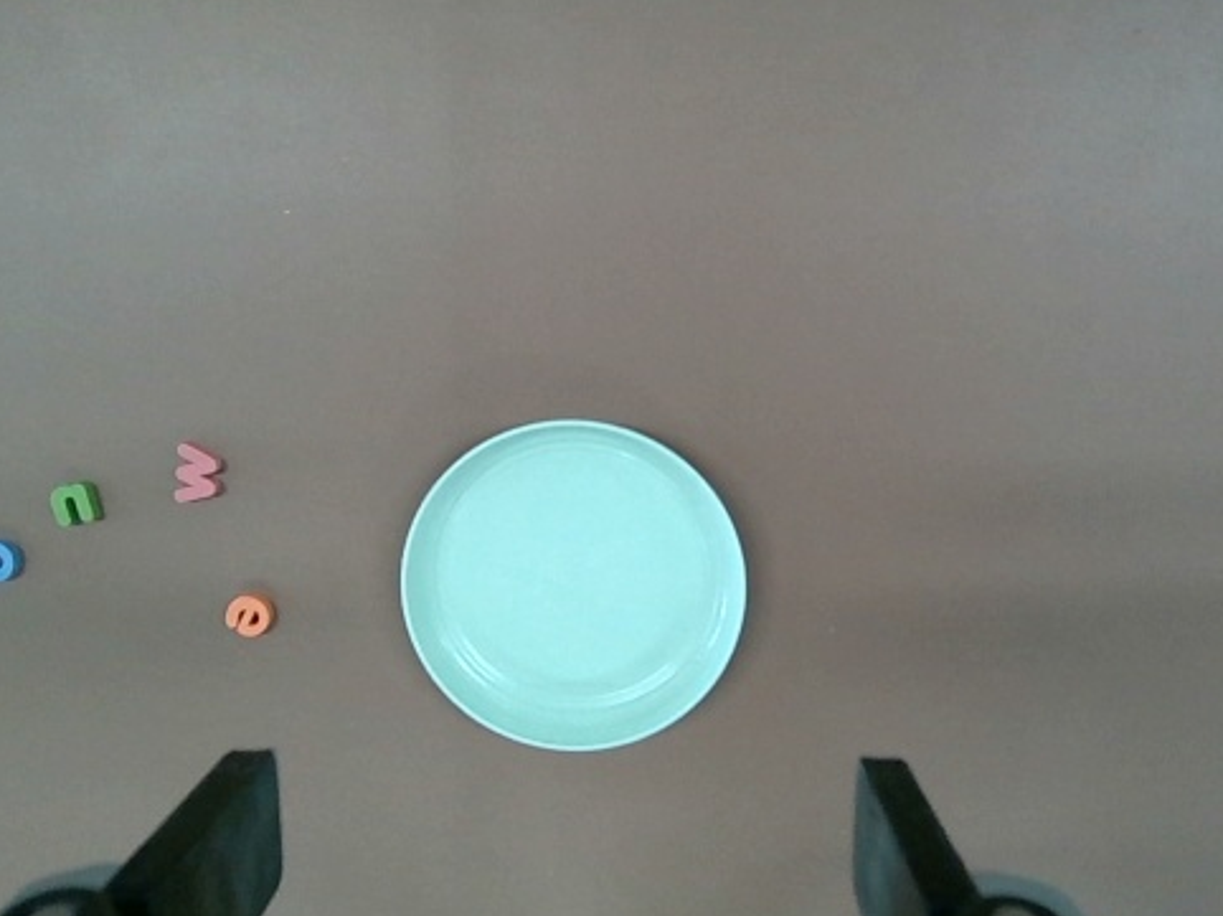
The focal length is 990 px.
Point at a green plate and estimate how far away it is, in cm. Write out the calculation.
Pixel: (577, 584)
Edges: (453, 464), (693, 705)
Size in the image = sqrt((693 - 453)^2 + (705 - 464)^2) = 340 px
Actual size: about 19.9 cm
Distance from the camera = focal length * actual size / size in the image = 990 * 19.9 / 340 = 57.9 cm
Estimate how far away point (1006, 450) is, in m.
0.568
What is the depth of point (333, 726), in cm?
60.6
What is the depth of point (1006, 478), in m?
0.570
